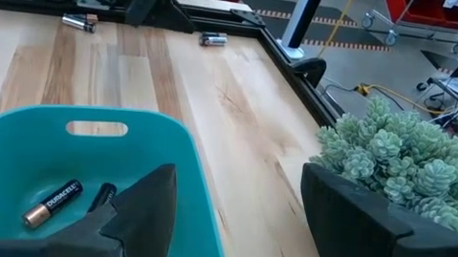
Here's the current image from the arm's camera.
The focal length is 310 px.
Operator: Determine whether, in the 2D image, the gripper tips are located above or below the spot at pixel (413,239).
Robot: In the 2D image, the gripper tips are above the spot at pixel (413,239).
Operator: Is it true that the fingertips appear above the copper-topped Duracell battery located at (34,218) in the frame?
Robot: Yes.
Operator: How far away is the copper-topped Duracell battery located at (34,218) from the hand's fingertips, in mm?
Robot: The copper-topped Duracell battery located at (34,218) is 195 mm away.
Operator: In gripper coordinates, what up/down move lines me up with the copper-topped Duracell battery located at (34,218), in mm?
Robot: The up/down offset of the copper-topped Duracell battery located at (34,218) from the tool axis, in the tool frame, is 93 mm down.
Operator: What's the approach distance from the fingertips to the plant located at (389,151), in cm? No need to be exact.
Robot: 10 cm ahead.
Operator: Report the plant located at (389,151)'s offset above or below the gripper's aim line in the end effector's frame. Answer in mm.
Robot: The TCP, moving up or down in the gripper's frame to center on the plant located at (389,151), needs to go 37 mm down.
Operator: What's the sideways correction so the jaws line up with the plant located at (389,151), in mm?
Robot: Close to 115 mm to the right.
